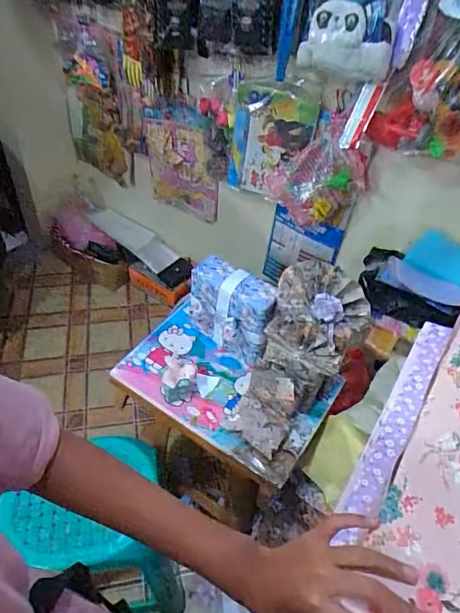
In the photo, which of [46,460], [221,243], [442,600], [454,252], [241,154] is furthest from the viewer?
[221,243]

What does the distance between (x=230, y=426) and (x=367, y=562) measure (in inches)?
25.61

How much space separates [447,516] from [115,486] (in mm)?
290

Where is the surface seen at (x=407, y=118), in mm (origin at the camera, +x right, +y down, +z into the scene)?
(389, -411, 975)

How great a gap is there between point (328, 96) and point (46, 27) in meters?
0.89

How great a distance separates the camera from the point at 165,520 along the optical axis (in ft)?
1.32

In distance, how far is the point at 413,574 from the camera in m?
0.34

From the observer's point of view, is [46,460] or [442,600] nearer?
[442,600]

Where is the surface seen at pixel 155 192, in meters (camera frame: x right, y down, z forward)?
(-0.284, -0.433, 1.700)

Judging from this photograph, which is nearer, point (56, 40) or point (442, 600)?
point (442, 600)

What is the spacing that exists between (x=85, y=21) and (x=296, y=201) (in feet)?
2.56

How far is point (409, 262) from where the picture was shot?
1.24 m

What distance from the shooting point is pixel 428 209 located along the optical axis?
1.19m

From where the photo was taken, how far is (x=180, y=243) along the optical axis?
184.7cm

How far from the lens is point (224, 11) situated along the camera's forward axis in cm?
100.8

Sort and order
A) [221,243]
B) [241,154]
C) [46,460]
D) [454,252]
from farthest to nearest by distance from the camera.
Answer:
1. [221,243]
2. [241,154]
3. [454,252]
4. [46,460]

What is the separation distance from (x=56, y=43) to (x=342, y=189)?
100.0cm

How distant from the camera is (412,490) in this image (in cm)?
38.9

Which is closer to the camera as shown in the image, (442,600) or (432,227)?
(442,600)

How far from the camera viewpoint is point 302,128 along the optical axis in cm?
120.4

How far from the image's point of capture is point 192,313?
1087mm

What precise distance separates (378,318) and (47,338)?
1257mm

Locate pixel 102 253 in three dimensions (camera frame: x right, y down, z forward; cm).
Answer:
(-51.3, -21.4, 179.7)
